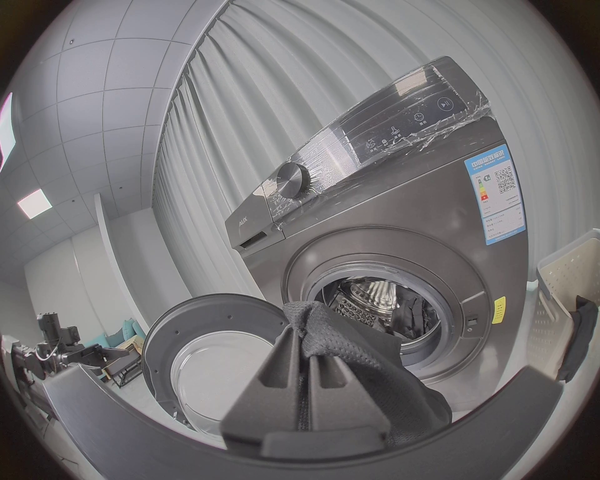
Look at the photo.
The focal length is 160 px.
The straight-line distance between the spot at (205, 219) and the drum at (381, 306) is 1703mm.
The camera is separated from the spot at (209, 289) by 2198mm.
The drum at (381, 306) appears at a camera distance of 605mm.
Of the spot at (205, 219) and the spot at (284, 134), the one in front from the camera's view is the spot at (284, 134).
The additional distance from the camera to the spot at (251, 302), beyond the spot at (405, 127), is 217mm.
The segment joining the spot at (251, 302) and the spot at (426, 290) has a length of 353mm.
